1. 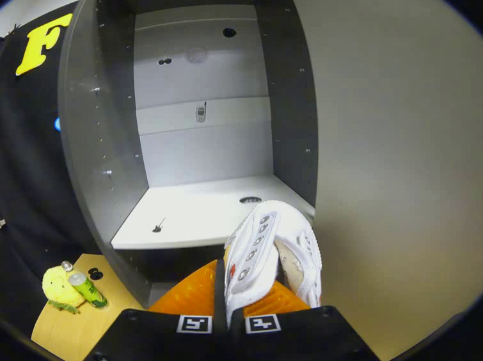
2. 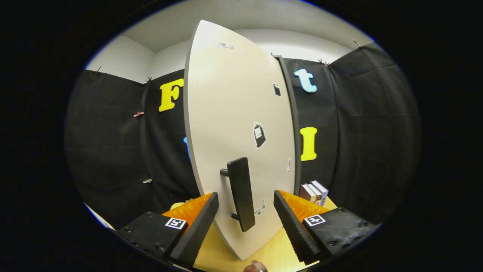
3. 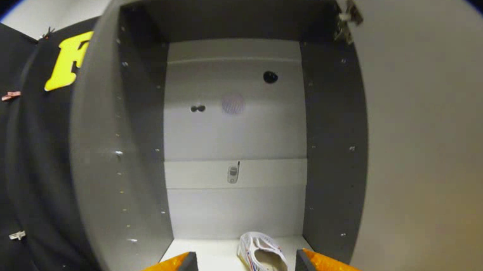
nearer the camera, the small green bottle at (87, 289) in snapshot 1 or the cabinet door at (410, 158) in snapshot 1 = cabinet door
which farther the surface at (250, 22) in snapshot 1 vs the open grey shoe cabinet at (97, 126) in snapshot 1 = surface at (250, 22) in snapshot 1
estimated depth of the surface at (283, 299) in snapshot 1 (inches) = 3.5
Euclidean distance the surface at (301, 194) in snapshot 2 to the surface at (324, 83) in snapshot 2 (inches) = 42.8
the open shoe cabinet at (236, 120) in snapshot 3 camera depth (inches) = 18.9
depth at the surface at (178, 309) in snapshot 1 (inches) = 3.1
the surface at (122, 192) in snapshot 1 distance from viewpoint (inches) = 13.3
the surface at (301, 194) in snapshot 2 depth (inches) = 24.0
